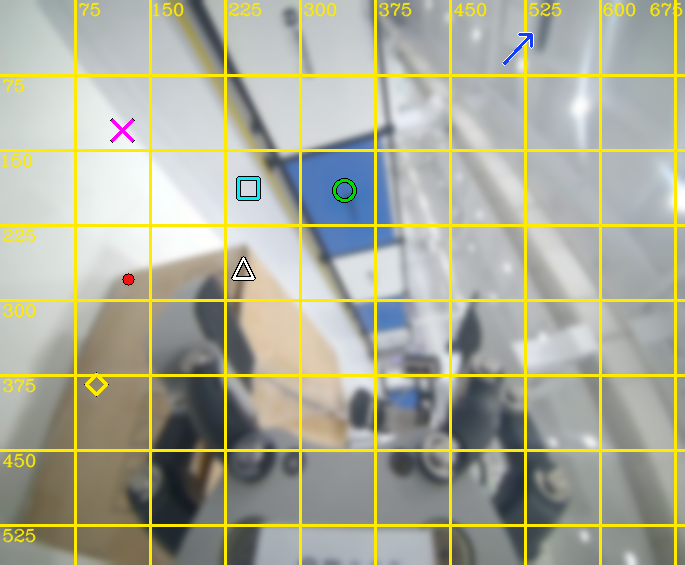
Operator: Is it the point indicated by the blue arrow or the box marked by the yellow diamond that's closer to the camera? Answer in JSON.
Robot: {"value": "box marked by the yellow diamond"}
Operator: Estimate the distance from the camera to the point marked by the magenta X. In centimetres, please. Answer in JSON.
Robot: {"value_cm": 30.6}
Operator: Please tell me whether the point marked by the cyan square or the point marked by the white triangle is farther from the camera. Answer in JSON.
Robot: {"value": "point marked by the cyan square"}
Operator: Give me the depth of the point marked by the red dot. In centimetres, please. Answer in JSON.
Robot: {"value_cm": 27.0}
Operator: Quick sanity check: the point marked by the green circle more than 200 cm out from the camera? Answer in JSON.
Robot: {"value": true}
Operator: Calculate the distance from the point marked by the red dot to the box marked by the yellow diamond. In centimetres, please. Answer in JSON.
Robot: {"value_cm": 11.6}
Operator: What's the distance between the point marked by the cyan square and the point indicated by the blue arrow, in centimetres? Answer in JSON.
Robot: {"value_cm": 637.6}
